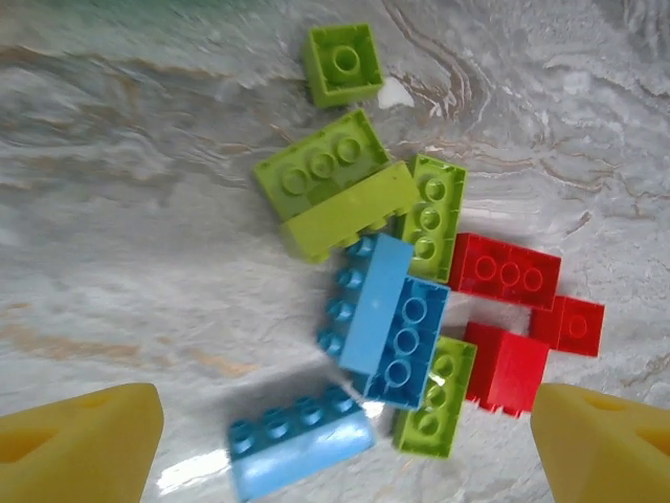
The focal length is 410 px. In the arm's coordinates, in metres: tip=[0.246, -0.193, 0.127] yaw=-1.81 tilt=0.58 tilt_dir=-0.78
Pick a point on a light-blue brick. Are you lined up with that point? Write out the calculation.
Light-blue brick: at (399, 379)
Spot straight below the gripper: (271, 331)
Gap right in the image ≈ 0.060 m
Gap up in the image ≈ -0.023 m
Image right, in the arm's axes = (cos(yaw), sin(yaw)) = (cos(-1.81), sin(-1.81)) = (-0.237, -0.972)
Image up, in the arm's axes = (-sin(yaw), cos(yaw)) = (0.972, -0.237)
Move = gap right · image right + gap up · image up = 0.060 · (-0.237, -0.972) + (-0.023) · (0.972, -0.237) = (-0.037, -0.053) m
Target = tip + move = (0.246, -0.193) + (-0.037, -0.053) = (0.209, -0.246) m
Length of the move = √((-0.037)² + (-0.053)²) = 0.065 m
Lined up (within 0.02 m)? 0.065 ≥ 0.02, so no
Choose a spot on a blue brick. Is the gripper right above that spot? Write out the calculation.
Blue brick: at (296, 440)
Spot straight below the gripper: (271, 331)
Gap right in the image ≈ 0.006 m
Gap up in the image ≈ -0.043 m
Image right, in the arm's axes = (cos(yaw), sin(yaw)) = (cos(-1.81), sin(-1.81)) = (-0.237, -0.972)
Image up, in the arm's axes = (-sin(yaw), cos(yaw)) = (0.972, -0.237)
Move = gap right · image right + gap up · image up = 0.006 · (-0.237, -0.972) + (-0.043) · (0.972, -0.237) = (-0.043, 0.004) m
Target = tip + move = (0.246, -0.193) + (-0.043, 0.004) = (0.203, -0.189) m
Length of the move = √((-0.043)² + 0.004²) = 0.043 m
Lined up (within 0.02 m)? 0.043 ≥ 0.02, so no
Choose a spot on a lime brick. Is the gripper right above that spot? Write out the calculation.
Lime brick: at (342, 67)
Spot straight below the gripper: (271, 331)
Gap right in the image ≈ 0.032 m
Gap up in the image ≈ 0.131 m
Image right, in the arm's axes = (cos(yaw), sin(yaw)) = (cos(-1.81), sin(-1.81)) = (-0.237, -0.972)
Image up, in the arm's axes = (-sin(yaw), cos(yaw)) = (0.972, -0.237)
Move = gap right · image right + gap up · image up = 0.032 · (-0.237, -0.972) + 0.131 · (0.972, -0.237) = (0.120, -0.062) m
Target = tip + move = (0.246, -0.193) + (0.120, -0.062) = (0.366, -0.255) m
Length of the move = √(0.120² + (-0.062)²) = 0.135 m
Lined up (within 0.02 m)? 0.135 ≥ 0.02, so no
